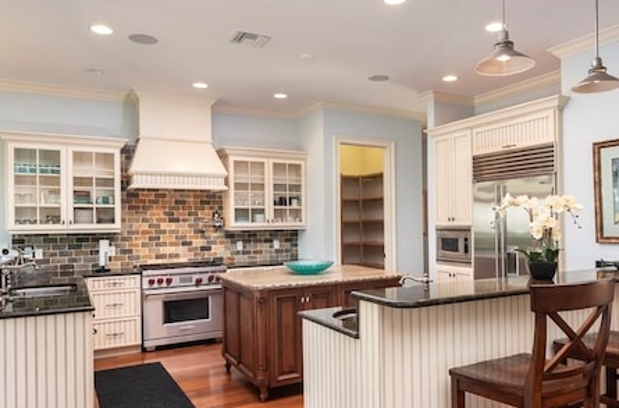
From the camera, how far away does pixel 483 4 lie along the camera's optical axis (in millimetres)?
3412

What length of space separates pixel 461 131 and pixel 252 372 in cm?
313

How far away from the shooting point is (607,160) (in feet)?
12.4

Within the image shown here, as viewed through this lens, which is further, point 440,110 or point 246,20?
point 440,110

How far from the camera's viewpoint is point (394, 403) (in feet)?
6.82

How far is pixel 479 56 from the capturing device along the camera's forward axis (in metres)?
4.45

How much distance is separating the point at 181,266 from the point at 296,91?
2.33m

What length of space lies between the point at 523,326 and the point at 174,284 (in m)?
4.03

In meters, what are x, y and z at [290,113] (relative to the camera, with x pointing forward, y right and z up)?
(6.81, -0.25, 1.20)

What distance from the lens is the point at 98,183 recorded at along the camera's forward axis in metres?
5.61

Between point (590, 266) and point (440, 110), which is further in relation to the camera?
point (440, 110)

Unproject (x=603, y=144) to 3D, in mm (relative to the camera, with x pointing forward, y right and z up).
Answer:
(3804, 2297, 469)

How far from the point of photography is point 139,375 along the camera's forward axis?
4.60 metres

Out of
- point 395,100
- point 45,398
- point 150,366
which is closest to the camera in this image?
point 45,398

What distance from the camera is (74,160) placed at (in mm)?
5482

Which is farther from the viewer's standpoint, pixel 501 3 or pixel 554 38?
pixel 554 38

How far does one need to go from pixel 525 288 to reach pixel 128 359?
423 cm

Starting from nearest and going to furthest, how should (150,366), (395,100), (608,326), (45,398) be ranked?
1. (608,326)
2. (45,398)
3. (150,366)
4. (395,100)

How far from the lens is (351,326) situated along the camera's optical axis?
235cm

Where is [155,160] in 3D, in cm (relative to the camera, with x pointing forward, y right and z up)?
(566, -166, 46)

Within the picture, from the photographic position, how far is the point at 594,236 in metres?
3.89

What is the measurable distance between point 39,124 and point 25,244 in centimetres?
125

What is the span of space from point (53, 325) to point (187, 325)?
8.70 ft
